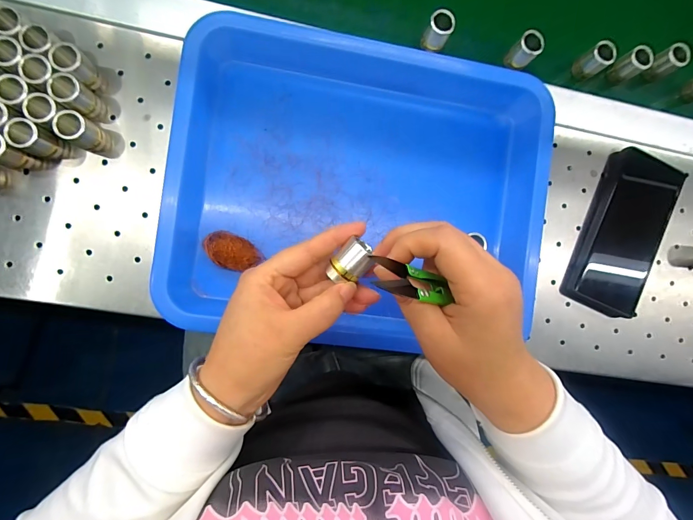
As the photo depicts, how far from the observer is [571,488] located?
212 millimetres

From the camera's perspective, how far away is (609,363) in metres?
0.348

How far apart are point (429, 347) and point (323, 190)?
0.176 m

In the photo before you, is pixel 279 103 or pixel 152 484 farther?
pixel 279 103

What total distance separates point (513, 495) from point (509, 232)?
8.35 inches

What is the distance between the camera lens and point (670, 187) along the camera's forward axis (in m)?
0.338

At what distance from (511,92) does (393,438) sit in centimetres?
32.2

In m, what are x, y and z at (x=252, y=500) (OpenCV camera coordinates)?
(-0.053, 0.135, 0.184)

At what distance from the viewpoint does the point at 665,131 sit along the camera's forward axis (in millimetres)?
365

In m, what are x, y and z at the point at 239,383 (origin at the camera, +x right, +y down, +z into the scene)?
(-0.062, 0.072, 0.191)

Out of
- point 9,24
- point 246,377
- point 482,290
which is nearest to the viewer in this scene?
point 482,290

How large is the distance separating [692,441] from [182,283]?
1770 mm

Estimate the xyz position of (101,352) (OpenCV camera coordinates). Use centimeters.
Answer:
(-67.2, 25.2, 89.9)

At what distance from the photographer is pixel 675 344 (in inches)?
14.13

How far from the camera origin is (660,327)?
356mm

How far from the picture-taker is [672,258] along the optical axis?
14.70 inches

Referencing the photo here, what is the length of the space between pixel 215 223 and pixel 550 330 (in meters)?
0.342

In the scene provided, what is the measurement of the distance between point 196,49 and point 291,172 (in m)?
0.120

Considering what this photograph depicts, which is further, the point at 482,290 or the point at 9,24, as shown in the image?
the point at 9,24

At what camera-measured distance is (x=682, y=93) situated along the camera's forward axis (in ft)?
1.220

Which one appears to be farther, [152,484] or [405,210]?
[405,210]

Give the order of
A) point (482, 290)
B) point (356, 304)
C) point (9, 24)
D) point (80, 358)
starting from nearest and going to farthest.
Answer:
1. point (482, 290)
2. point (356, 304)
3. point (9, 24)
4. point (80, 358)

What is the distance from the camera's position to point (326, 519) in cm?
17.9
